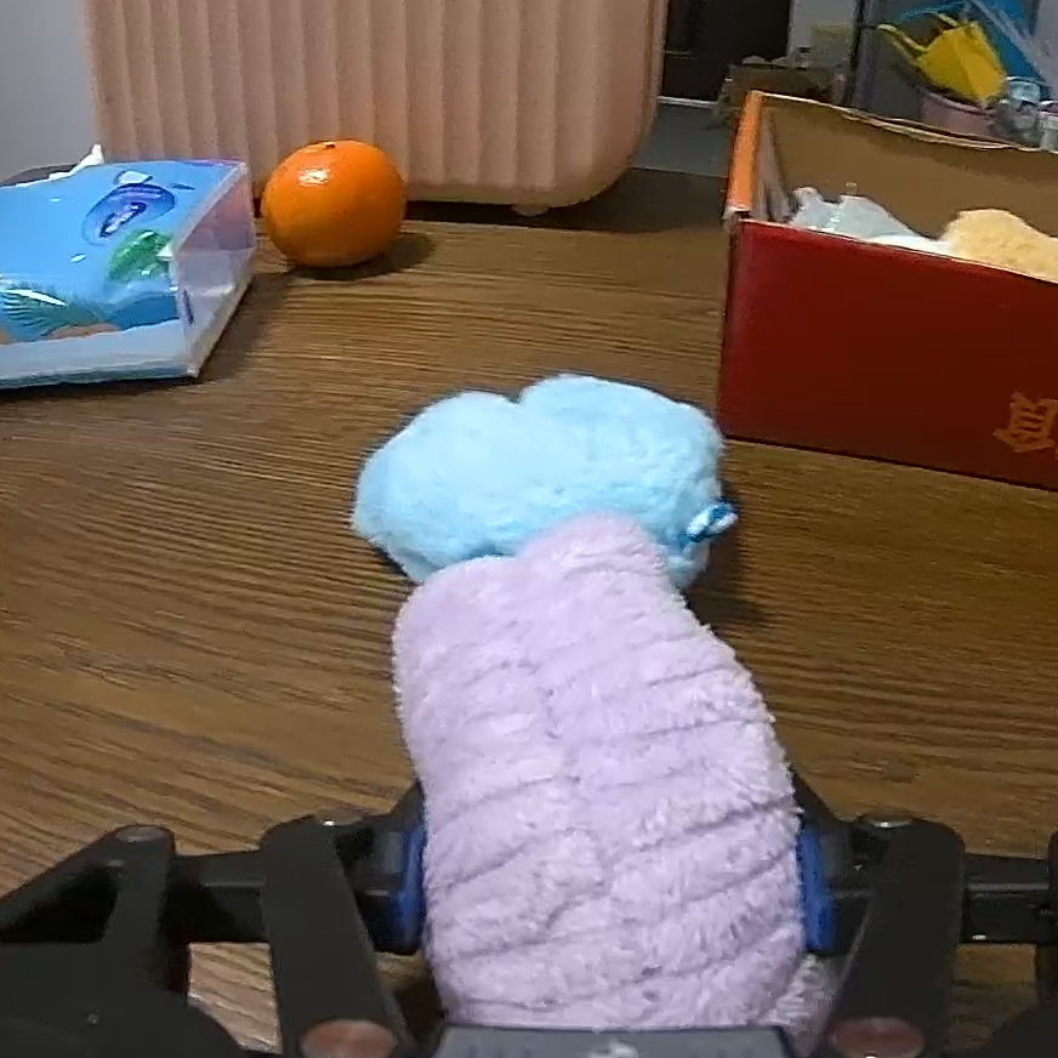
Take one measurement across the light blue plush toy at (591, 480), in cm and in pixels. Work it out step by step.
True span: about 8.5 cm
Opposite edges: (359, 475), (722, 483)
Span in pixels = sqrt((722 - 359)^2 + (483 - 475)^2) = 363 px
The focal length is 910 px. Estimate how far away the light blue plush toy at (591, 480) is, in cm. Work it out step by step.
Distance = focal length * true span / span in pixels = 910 * 8.5 / 363 = 21.3 cm
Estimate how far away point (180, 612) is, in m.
0.204
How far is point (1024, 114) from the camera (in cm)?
172.5
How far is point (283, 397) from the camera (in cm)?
28.4
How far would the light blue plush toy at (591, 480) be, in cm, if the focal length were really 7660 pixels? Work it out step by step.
Distance = focal length * true span / span in pixels = 7660 * 8.5 / 363 = 179.4 cm
